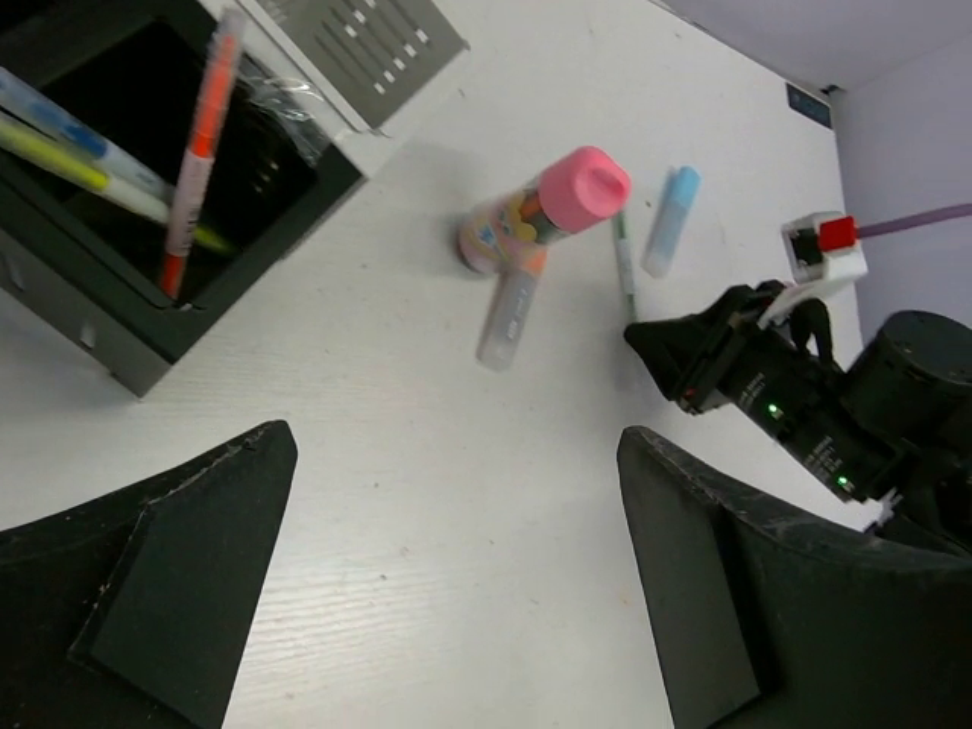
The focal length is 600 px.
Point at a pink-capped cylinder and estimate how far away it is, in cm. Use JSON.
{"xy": [582, 190], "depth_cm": 32.3}
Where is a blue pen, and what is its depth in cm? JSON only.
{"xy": [684, 186], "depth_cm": 55.3}
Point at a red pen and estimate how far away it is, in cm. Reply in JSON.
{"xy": [228, 38], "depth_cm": 20.2}
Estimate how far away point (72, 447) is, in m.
0.284
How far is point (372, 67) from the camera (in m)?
0.249
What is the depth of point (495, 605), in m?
0.403
